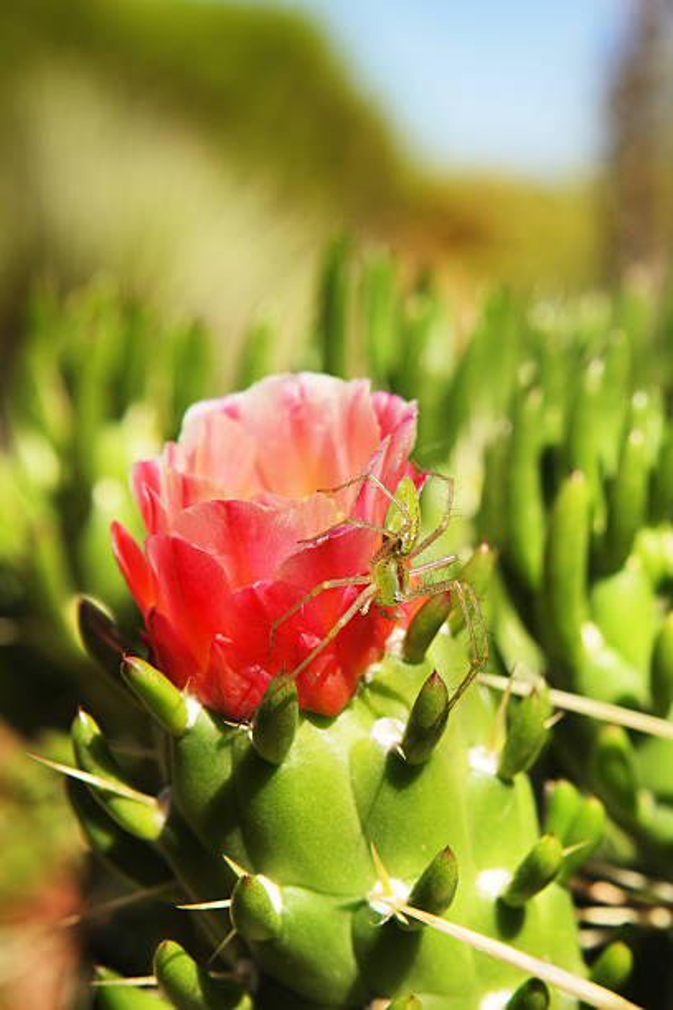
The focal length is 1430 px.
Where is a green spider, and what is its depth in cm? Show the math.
Position in the image: (398, 571)
Endpoints: (345, 482), (467, 687)
Span in the image = sqrt((467 - 345)^2 + (687 - 482)^2) = 239 px
True span: about 3.1 cm
Distance from the camera = focal length * true span / span in the image = 1430 * 3.1 / 239 = 18.5 cm
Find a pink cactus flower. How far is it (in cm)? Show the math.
Position in the image: (264, 538)
Endpoints: (208, 703), (324, 377)
Span in the image = sqrt((324 - 208)^2 + (703 - 377)^2) = 346 px
True span: about 4.5 cm
Distance from the camera = focal length * true span / span in the image = 1430 * 4.5 / 346 = 18.6 cm
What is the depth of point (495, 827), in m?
0.194
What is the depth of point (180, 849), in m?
0.194
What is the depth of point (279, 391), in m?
0.202
